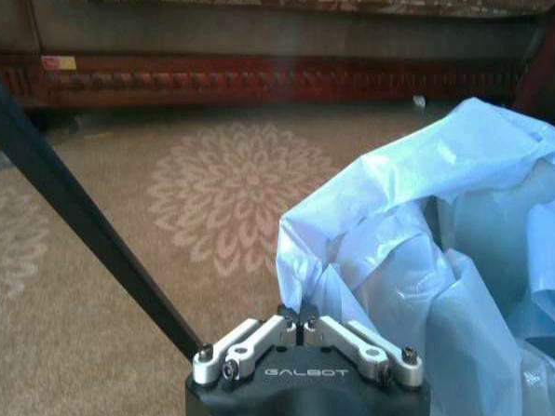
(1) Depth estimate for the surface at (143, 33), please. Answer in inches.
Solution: 25.1 inches.
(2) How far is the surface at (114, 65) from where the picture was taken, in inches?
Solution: 25.2 inches.
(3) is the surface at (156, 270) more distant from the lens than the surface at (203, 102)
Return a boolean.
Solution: False
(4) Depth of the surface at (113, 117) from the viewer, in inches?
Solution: 31.5 inches.
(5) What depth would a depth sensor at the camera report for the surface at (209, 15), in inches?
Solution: 25.9 inches.
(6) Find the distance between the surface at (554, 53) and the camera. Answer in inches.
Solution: 20.2 inches.
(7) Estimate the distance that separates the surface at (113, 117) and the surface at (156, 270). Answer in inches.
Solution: 17.6 inches.
